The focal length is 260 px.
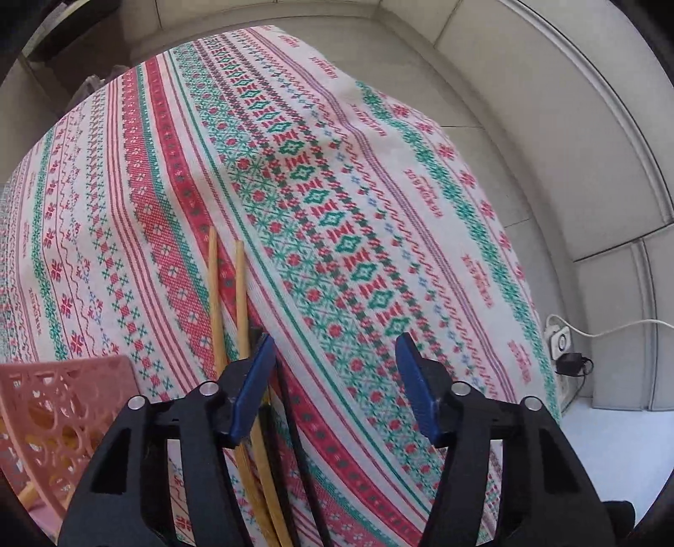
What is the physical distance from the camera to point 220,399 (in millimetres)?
70

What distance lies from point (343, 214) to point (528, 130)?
0.614 m

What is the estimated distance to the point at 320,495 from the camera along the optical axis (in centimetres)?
11.1

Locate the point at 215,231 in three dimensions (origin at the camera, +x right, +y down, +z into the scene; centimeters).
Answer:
(-6.8, -2.5, 13.4)

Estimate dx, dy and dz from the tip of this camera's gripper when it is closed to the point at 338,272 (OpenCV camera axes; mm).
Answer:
(1, -36, 11)

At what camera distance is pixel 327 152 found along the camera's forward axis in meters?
0.154

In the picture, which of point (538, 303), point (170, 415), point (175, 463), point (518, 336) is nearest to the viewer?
point (170, 415)

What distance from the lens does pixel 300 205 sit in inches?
5.79

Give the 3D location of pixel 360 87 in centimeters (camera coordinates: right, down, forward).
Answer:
(2.0, -15.7, 17.4)

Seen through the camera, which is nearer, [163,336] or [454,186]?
[163,336]

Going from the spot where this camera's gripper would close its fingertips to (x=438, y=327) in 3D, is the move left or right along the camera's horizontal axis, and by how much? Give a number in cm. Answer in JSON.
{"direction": "right", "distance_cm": 6.1}

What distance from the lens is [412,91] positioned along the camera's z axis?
22.07 inches

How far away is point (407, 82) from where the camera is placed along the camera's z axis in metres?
0.569

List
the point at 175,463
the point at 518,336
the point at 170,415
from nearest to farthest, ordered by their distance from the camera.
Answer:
the point at 170,415, the point at 175,463, the point at 518,336

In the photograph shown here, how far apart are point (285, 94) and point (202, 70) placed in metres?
0.094

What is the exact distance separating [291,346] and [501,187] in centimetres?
65.0

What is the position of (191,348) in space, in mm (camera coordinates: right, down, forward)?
(-78, 39, 119)

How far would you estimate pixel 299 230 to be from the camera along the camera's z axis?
0.144 metres

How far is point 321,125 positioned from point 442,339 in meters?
0.159

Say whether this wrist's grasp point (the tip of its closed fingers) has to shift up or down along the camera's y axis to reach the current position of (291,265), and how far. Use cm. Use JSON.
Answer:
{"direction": "up", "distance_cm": 4.0}

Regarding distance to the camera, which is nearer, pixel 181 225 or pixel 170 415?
pixel 170 415

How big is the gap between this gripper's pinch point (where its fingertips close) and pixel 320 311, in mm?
18

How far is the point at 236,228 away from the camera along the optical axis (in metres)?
0.137

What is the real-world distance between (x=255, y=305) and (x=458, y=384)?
102mm

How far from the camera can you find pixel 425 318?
0.144 meters

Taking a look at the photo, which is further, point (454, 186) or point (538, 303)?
point (538, 303)

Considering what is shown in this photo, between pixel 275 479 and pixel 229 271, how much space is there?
0.120 metres
